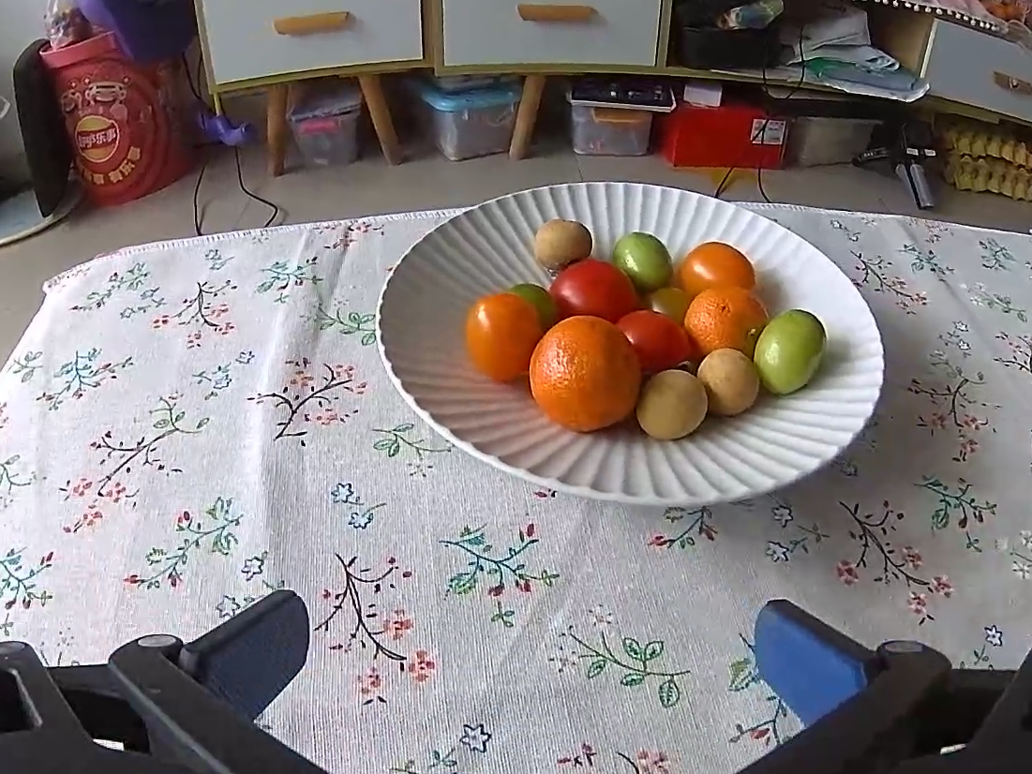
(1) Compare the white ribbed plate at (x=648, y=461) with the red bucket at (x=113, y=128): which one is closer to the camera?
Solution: The white ribbed plate
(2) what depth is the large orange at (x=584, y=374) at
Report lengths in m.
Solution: 0.235 m
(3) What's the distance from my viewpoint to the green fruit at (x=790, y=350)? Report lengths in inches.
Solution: 9.8 in
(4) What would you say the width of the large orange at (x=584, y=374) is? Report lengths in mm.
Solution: 39 mm
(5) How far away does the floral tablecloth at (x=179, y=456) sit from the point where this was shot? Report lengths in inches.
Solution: 10.6 in
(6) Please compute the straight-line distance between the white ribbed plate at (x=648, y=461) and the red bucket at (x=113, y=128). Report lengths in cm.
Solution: 123.7 cm
